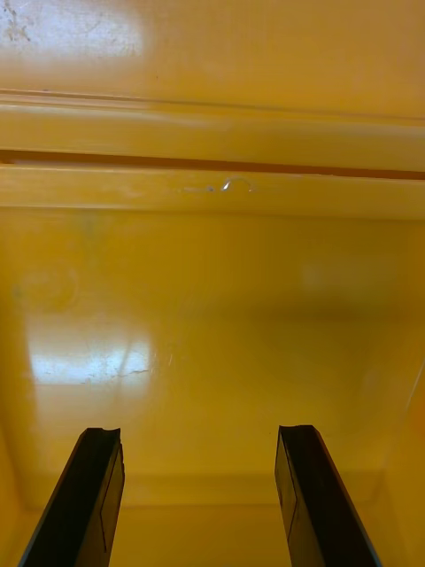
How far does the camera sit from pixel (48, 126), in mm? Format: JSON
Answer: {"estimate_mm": 113}
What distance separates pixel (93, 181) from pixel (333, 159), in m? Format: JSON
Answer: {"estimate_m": 0.084}
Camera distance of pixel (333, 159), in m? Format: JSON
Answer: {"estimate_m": 0.121}
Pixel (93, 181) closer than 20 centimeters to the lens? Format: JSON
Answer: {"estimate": true}
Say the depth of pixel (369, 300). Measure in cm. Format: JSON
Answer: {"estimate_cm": 22.0}
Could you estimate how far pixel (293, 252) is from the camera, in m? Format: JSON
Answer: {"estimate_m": 0.204}
